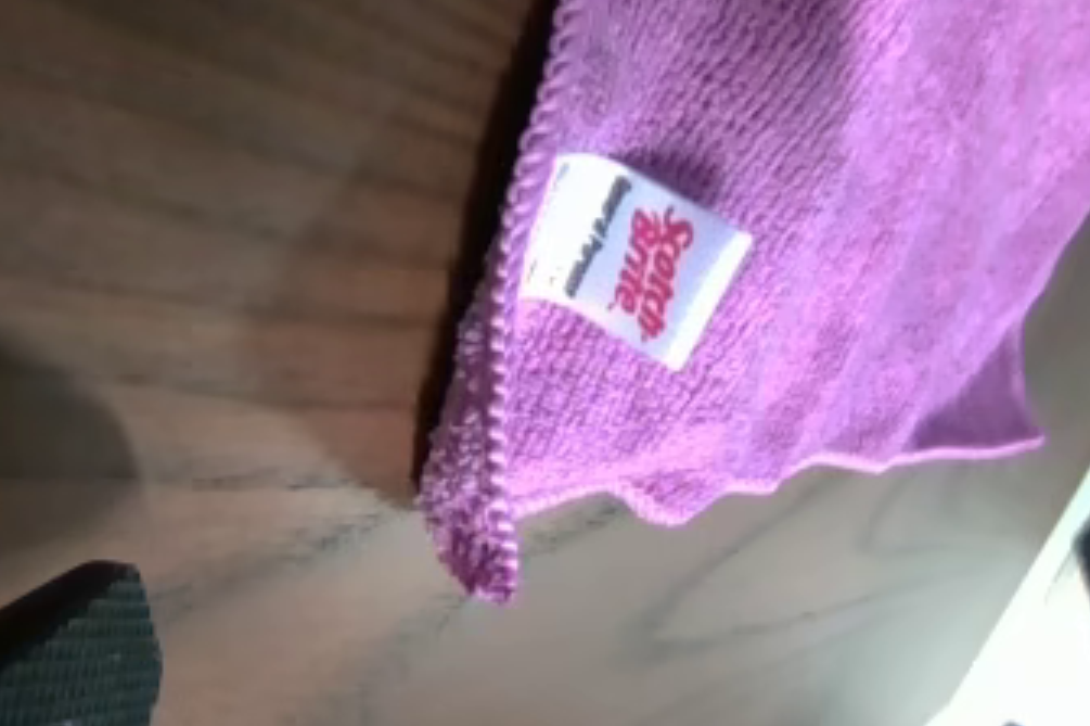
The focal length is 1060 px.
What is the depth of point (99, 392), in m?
0.099
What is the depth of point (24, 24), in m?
0.078
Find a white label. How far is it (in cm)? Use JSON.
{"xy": [632, 262], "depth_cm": 13.5}
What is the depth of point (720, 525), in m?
0.244
